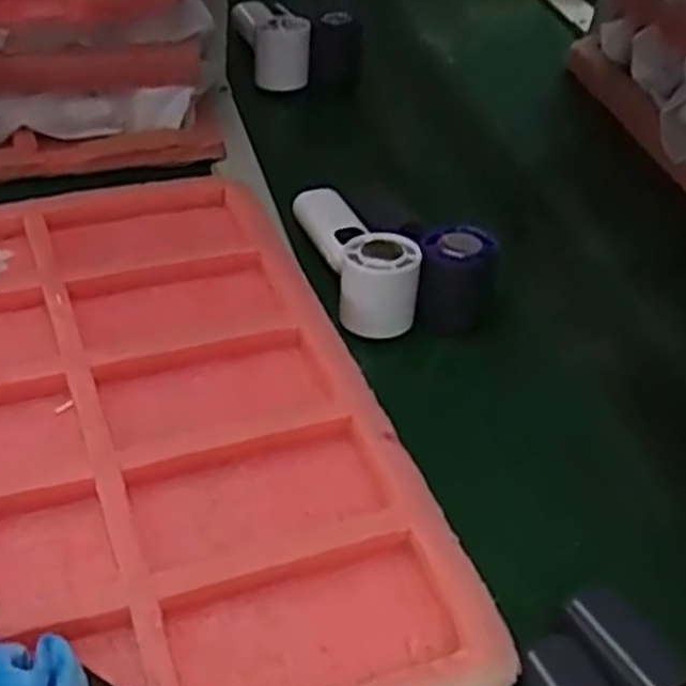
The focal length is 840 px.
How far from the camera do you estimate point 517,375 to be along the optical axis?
102.7cm

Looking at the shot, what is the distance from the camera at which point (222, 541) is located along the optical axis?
1.438ft

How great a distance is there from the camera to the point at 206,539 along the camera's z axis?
437mm

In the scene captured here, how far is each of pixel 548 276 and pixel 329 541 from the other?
62.9cm

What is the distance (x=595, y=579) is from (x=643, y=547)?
5.0 centimetres

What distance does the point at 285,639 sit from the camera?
41.3cm

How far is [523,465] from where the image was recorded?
3.412 feet

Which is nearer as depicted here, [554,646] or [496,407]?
[554,646]

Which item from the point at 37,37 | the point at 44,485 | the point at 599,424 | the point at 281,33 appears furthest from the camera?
the point at 599,424

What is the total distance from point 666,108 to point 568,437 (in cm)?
39.0

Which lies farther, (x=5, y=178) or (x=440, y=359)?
(x=440, y=359)

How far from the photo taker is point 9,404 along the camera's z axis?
490 mm

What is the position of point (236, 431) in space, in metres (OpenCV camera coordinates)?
(-0.062, 0.052, 0.484)

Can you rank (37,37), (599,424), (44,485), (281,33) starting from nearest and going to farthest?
(44,485), (37,37), (281,33), (599,424)

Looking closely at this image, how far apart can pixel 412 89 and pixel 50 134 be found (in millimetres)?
827

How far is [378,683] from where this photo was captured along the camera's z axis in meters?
0.397

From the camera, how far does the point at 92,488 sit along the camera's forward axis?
447 millimetres

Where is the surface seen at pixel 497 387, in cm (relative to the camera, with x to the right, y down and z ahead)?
(18.1, 5.5, 103.6)

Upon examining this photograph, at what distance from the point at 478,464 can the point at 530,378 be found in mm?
123

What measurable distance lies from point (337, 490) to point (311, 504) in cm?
1.8

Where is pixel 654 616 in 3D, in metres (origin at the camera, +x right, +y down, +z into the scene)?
(0.252, 0.224, 0.713)

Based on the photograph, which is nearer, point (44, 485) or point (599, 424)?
point (44, 485)

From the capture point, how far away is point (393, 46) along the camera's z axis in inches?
52.67
